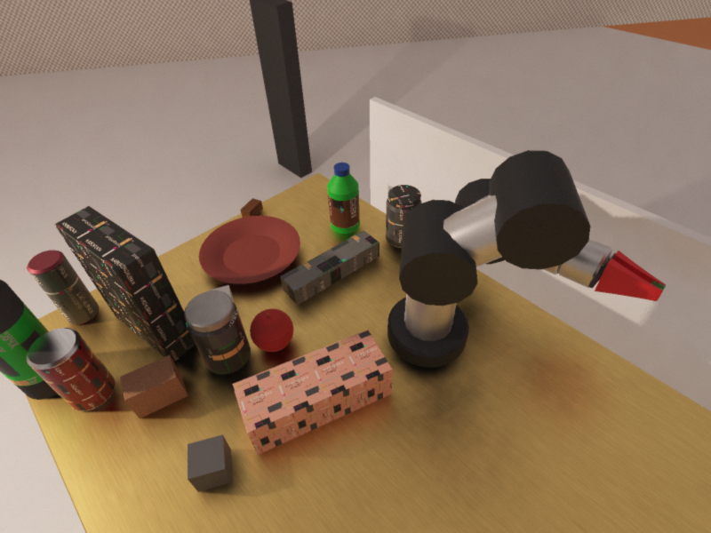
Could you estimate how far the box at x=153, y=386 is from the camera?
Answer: That's 616 millimeters.
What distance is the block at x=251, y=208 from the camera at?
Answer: Depth: 949 millimeters.
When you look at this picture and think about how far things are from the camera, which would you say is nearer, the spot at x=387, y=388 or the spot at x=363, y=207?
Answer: The spot at x=387, y=388 is nearer.
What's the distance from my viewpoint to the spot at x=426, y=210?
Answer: 592 millimeters, roughly.
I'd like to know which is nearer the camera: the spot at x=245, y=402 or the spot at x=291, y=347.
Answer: That's the spot at x=245, y=402.
